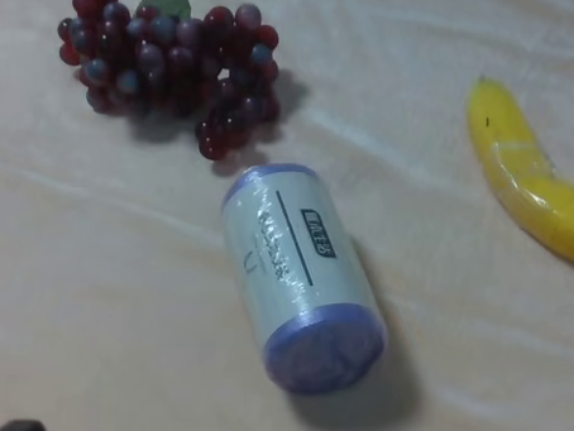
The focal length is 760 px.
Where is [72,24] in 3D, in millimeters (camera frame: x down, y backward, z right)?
(-130, -537, -146)

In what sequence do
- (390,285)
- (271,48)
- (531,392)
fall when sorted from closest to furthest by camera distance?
(531,392), (390,285), (271,48)

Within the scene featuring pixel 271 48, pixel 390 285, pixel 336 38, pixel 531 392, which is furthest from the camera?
pixel 336 38

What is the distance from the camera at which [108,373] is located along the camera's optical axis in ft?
1.348

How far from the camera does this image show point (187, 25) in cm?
50.5

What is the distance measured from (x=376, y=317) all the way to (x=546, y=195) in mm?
133

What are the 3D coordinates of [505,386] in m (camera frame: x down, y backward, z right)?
(0.086, -0.379, 0.110)

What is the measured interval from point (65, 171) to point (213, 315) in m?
0.171

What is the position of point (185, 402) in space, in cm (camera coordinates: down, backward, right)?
(9.7, -39.2, -5.3)

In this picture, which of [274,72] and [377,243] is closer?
[377,243]

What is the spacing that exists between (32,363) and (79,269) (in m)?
0.067

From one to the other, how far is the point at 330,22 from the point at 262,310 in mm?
316

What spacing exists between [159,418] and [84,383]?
0.050 m

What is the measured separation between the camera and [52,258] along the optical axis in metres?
0.475

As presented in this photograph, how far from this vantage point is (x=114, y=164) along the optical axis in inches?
20.82

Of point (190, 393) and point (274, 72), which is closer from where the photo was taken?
point (190, 393)

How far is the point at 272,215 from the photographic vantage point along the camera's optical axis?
1.306ft

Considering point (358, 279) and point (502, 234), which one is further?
point (502, 234)

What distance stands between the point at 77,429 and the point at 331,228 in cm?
16.6

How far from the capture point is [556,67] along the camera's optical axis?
1.819ft

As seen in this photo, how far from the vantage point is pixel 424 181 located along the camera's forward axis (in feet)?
1.591

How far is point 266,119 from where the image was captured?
21.17 inches

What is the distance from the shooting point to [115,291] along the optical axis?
451mm
